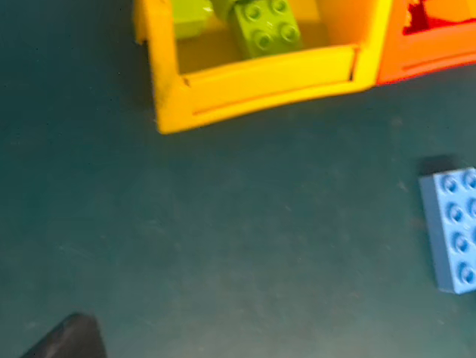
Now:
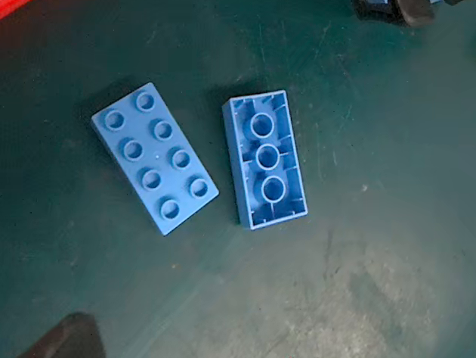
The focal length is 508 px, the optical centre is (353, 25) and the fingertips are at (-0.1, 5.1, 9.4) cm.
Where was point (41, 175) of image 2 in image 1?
[380, 198]
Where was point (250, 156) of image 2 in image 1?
out of view
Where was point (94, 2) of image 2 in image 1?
[442, 89]
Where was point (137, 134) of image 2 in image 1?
[460, 204]
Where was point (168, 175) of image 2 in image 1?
[471, 247]
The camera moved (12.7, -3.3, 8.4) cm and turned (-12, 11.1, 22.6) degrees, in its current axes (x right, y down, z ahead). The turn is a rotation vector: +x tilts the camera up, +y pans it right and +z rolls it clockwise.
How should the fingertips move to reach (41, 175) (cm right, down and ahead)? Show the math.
Same point in image 1: (380, 198)
Lens distortion: small
With the camera's turn undone = (380, 198) rotated by (12, -11.1, -22.6) degrees = (326, 84)
Shift in x = 326 - 41 = 285 px
Pixels from centre = 326 - 353 = -27 px
Depth = (focal length * move right - pixels from centre * move ahead) / shift = (508 * 12.7 - (-27) * 8.4) / 285 = (6451.6 - (-226.8)) / 285 = 6678.4 / 285 = 23.4 cm
Right of the camera ~ -14.4 cm
Down from the camera ~ 6.4 cm
From the fingertips = (right, down, depth) - fingertips = (-14.4, 6.4, 23.4) - (-0.1, 5.1, 9.4) = (-14.3, 1.3, 14.0) cm
Between the fingers? no
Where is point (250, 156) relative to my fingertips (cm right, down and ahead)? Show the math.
Same point in image 1: out of view, so can't triangulate
Estimated depth ~ 26.5 cm
Right of the camera ~ -5.4 cm
Down from the camera ~ 6.3 cm
From the fingertips = (right, down, depth) - fingertips = (-5.4, 6.3, 26.5) - (-0.1, 5.1, 9.4) = (-5.3, 1.2, 17.1) cm
Between the fingers? no
